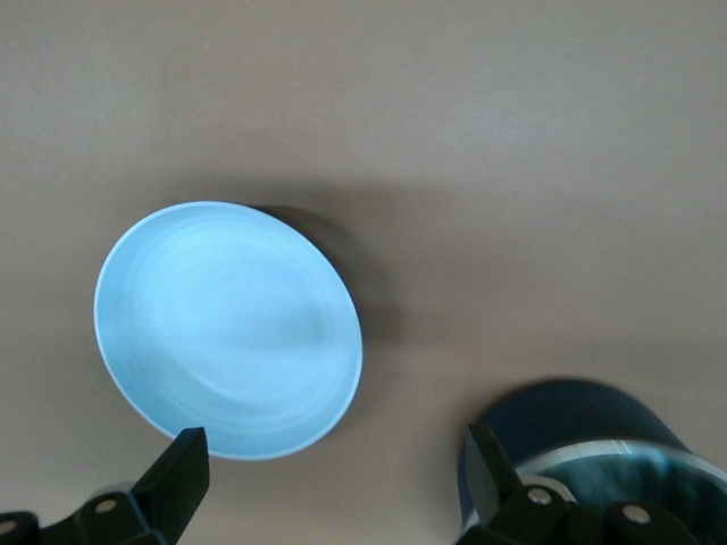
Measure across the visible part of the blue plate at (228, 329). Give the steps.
Physical span ≈ 19.7 cm
Edge pixels: (100, 275), (357, 384)
Span in the image = √((357 - 100)² + (384 - 275)²) = 279 px
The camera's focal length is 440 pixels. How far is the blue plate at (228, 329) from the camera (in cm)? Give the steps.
Depth = focal length · physical span / span in the image = 440 · 19.7 / 279 = 31.1 cm
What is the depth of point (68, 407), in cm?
37.0
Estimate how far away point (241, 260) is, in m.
0.314
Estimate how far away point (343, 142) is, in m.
0.288
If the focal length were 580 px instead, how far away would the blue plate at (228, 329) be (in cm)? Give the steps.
Depth = focal length · physical span / span in the image = 580 · 19.7 / 279 = 41.0 cm
